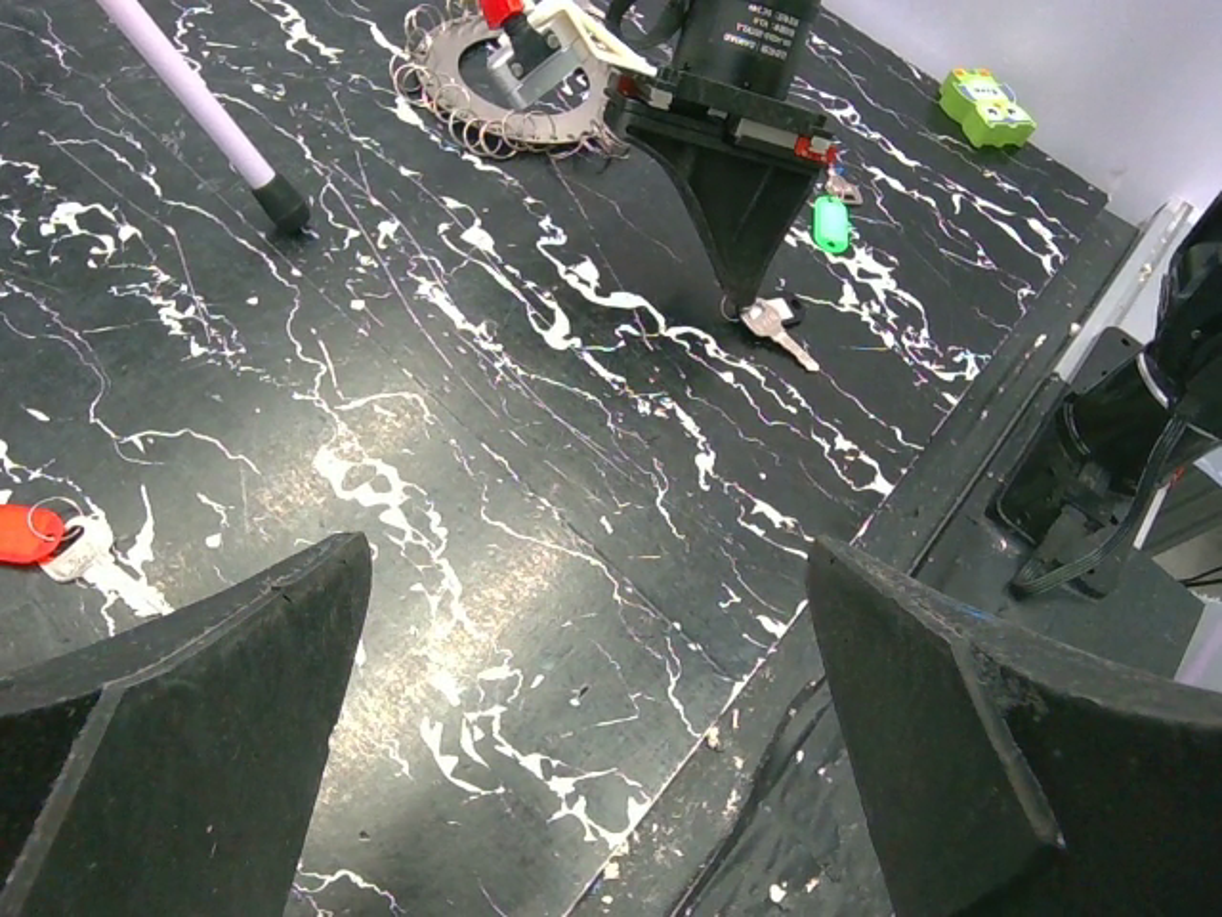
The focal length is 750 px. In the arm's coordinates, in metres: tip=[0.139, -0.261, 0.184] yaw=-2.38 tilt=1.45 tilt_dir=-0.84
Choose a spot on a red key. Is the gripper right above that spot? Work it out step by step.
Red key: pixel (31, 533)
Going straight down, the gripper lands at: (492, 741)
Error right in the image ~ -0.181 m
Error up in the image ~ 0.065 m
Image right, in the arm's axes = (cos(yaw), sin(yaw)) = (cos(-2.38), sin(-2.38)) = (-0.724, -0.690)
Image up, in the arm's axes = (-sin(yaw), cos(yaw)) = (0.690, -0.724)
Move = error right * image right + error up * image up = -0.181 * (-0.724, -0.690) + 0.065 * (0.690, -0.724) = (0.176, 0.078) m
New position = tip + move = (0.139, -0.261) + (0.176, 0.078) = (0.315, -0.183) m
Distance to move = sqrt(0.176**2 + 0.078**2) = 0.193 m
Lined up (within 0.02 m)? 0.193 >= 0.02, so no
